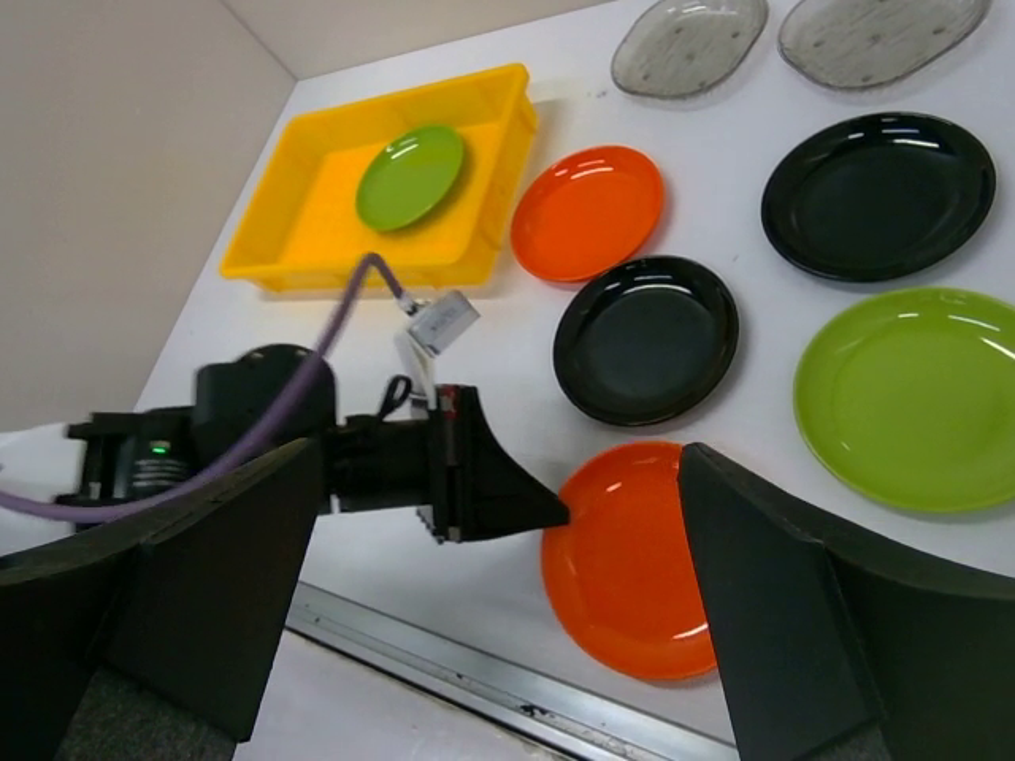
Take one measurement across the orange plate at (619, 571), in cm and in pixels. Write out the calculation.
Actual size ≈ 14.7 cm
Edge pixels: (602, 454), (639, 677)
Apparent size = sqrt((639 - 602)^2 + (677 - 454)^2) = 226 px
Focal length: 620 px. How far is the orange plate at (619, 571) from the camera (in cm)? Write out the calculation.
Depth = focal length * actual size / apparent size = 620 * 14.7 / 226 = 40.3 cm
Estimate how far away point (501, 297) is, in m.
0.600
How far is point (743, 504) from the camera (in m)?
0.106
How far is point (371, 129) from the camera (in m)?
0.784
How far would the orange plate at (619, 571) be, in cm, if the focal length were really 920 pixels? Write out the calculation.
Depth = focal length * actual size / apparent size = 920 * 14.7 / 226 = 59.8 cm
